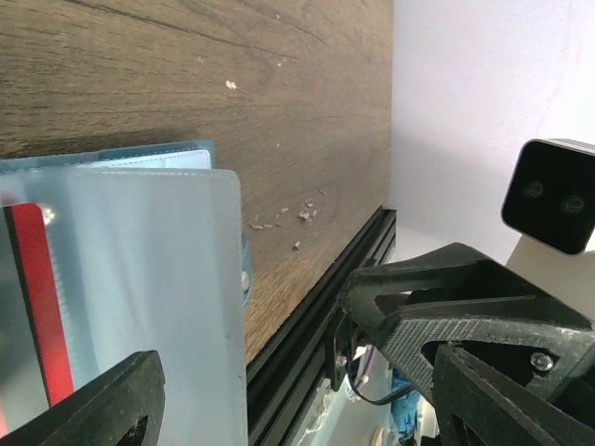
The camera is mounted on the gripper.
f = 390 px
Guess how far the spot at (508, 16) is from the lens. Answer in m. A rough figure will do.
Close to 0.57 metres.
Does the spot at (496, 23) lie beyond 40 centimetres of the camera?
yes
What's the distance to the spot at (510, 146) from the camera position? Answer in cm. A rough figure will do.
About 61 centimetres.
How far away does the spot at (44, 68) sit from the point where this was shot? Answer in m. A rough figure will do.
The camera is 0.11 metres from the spot at (44, 68).
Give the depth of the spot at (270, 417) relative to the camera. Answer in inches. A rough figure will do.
It's 10 inches away.
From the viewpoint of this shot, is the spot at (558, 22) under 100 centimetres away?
yes
